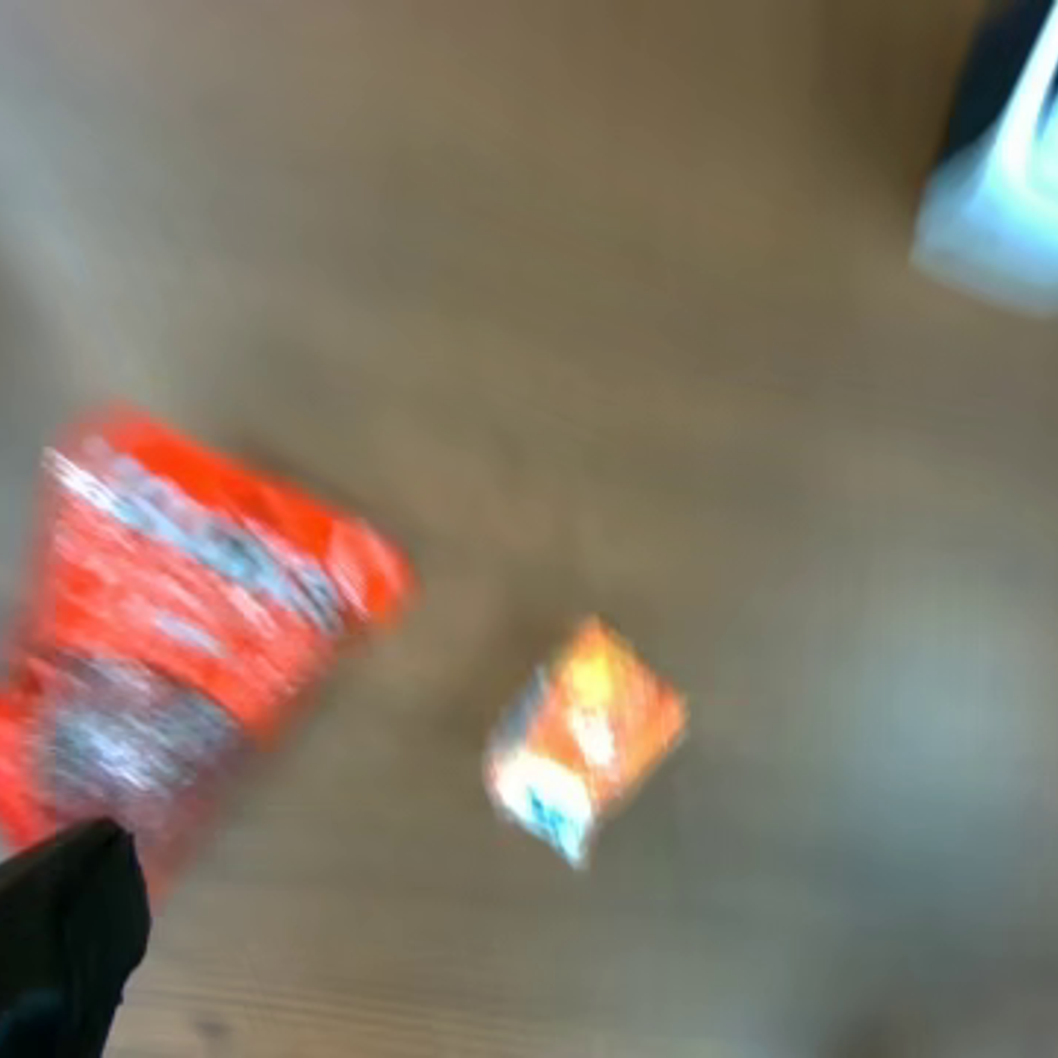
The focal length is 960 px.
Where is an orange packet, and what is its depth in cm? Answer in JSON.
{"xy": [592, 730], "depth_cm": 34.8}
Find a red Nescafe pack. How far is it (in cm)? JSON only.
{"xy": [213, 583], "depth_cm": 30.1}
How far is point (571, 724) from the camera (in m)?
0.347
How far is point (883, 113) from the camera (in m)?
0.402
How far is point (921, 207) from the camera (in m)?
0.406
